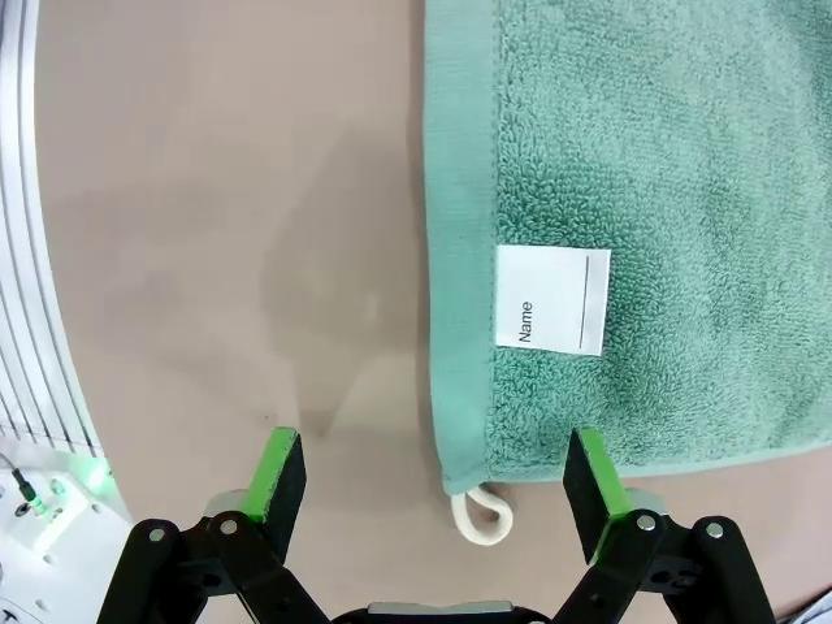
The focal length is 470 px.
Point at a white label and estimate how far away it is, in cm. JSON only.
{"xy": [554, 299], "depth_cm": 13.2}
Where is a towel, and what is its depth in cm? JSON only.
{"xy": [650, 195], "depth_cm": 12.0}
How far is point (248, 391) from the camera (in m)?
0.15
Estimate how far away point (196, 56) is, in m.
0.11
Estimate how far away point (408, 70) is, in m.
0.11
